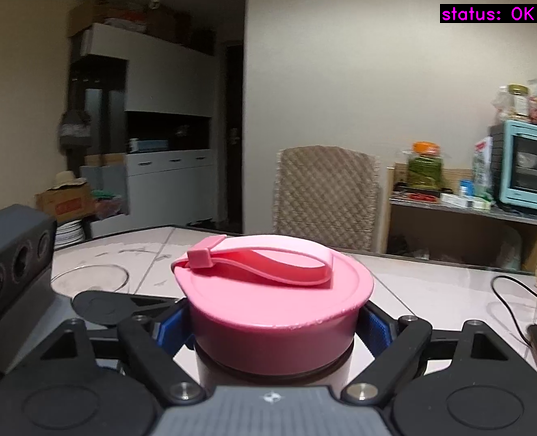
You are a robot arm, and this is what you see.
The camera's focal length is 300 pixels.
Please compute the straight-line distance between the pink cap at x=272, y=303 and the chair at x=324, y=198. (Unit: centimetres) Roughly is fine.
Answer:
111 centimetres
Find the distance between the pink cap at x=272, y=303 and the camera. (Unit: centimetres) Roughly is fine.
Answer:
11 centimetres
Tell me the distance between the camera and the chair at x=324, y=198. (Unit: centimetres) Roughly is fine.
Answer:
120 centimetres
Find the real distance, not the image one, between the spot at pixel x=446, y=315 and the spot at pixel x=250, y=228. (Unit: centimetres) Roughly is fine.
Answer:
128 centimetres
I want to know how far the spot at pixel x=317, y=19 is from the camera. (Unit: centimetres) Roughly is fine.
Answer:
119 centimetres
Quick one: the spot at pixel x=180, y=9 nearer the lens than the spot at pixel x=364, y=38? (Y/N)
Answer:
N
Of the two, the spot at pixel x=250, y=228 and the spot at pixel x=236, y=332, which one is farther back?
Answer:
the spot at pixel x=250, y=228
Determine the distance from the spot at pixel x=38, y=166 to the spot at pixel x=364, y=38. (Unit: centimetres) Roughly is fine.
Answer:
225 centimetres
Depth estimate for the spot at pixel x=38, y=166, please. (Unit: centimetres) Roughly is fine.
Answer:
175 centimetres
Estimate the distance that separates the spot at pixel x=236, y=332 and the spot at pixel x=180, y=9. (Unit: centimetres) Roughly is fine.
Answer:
302 centimetres
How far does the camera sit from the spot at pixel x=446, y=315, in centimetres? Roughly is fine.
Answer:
33 centimetres
